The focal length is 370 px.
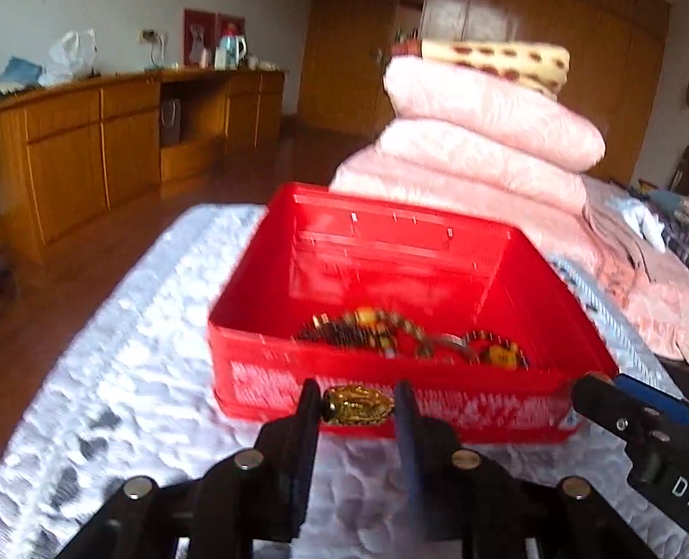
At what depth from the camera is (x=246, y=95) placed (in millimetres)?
2212

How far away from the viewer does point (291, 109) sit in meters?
3.771

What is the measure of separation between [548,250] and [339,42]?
144.02 inches

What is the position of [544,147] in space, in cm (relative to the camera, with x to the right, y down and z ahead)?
(53.4, -36.7, 84.6)

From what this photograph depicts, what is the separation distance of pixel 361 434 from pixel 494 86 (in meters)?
0.961

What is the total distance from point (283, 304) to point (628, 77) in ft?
12.485

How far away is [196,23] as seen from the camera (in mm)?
1974

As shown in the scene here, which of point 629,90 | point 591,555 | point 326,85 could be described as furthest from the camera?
point 326,85

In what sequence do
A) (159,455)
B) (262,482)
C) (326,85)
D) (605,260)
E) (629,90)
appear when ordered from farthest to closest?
(326,85) → (629,90) → (605,260) → (159,455) → (262,482)

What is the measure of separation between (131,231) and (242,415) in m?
1.548

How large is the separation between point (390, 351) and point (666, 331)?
3.132 ft

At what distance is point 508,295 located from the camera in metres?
0.352

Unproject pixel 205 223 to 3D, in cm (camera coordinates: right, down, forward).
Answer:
(-16.4, -6.7, 41.1)

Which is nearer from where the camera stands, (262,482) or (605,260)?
(262,482)

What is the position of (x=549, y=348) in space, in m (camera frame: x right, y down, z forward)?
(0.166, 0.054, 0.263)

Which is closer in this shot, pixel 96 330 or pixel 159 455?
pixel 159 455

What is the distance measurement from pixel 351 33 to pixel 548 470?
13.648 feet

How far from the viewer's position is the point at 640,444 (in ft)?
0.269

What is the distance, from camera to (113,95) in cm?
120.1

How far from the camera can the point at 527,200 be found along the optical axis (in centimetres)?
91.7

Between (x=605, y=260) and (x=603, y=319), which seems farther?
(x=605, y=260)

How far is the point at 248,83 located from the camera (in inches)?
85.64

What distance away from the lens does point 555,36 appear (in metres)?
2.371
